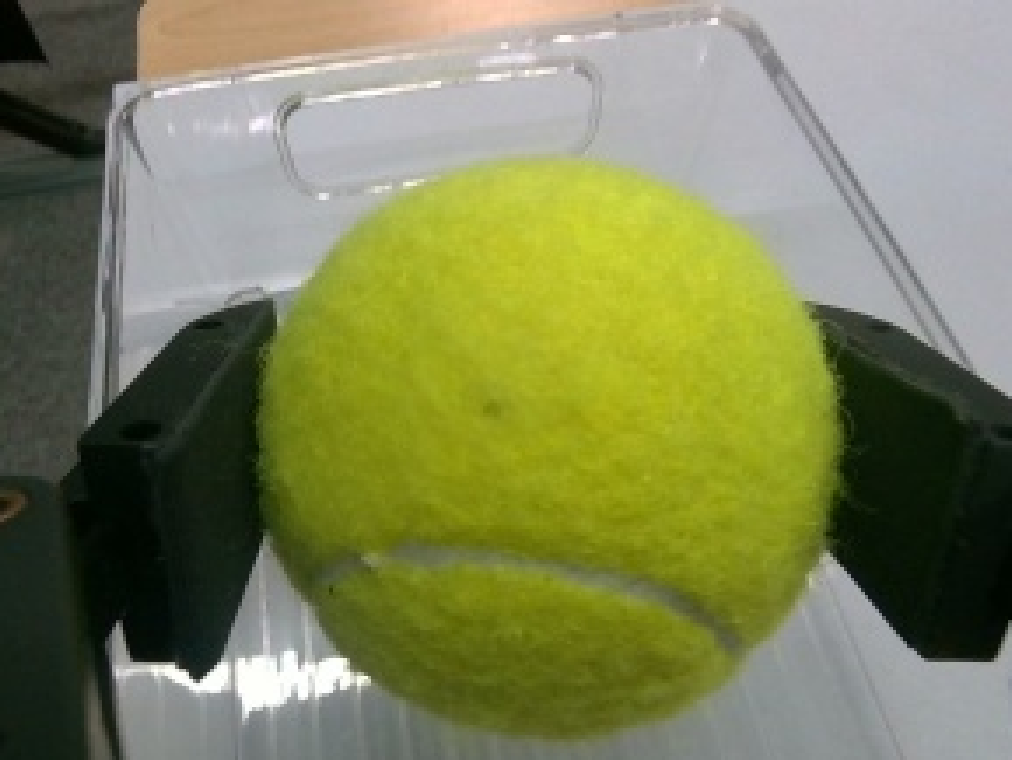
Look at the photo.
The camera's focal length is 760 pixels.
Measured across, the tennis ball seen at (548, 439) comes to 5.5 centimetres.
